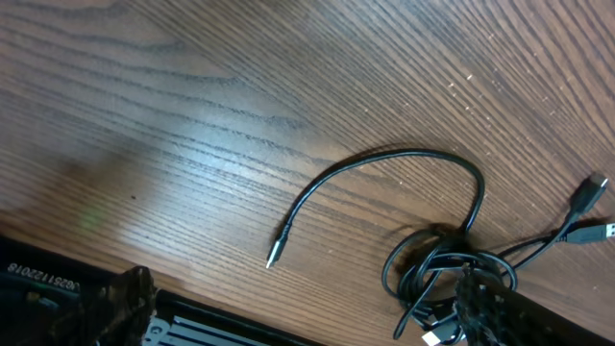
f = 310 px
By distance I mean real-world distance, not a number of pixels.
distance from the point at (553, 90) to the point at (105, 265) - 35 cm
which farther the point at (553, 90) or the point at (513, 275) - the point at (513, 275)
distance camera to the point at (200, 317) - 28 cm
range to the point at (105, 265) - 26 cm
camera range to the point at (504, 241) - 26 cm
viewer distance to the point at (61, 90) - 17 cm
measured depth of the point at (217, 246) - 25 cm
